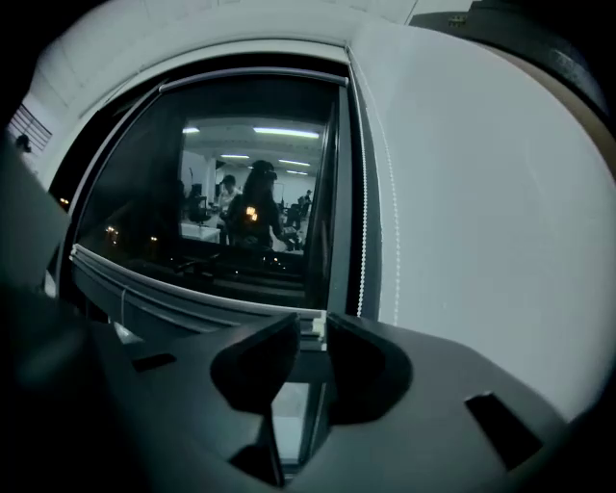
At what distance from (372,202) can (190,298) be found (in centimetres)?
32.2

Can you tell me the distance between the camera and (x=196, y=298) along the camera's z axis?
17.8 cm

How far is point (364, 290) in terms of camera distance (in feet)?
0.62

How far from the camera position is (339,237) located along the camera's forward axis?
227 mm

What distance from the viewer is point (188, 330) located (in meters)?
0.16

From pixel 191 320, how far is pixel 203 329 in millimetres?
26

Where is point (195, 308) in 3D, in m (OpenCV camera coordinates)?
(-0.168, 0.095, 0.172)

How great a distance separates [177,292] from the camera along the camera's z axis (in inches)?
6.86

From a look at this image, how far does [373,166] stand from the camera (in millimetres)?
239

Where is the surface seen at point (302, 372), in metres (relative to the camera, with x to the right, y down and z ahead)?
(-0.011, 0.202, 0.186)

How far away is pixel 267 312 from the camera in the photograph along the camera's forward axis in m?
0.19

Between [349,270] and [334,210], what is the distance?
0.10 metres

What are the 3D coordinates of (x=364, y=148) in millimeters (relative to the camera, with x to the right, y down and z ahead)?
(108, -190, 248)

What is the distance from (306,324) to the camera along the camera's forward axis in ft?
0.64

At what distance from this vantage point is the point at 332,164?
274mm
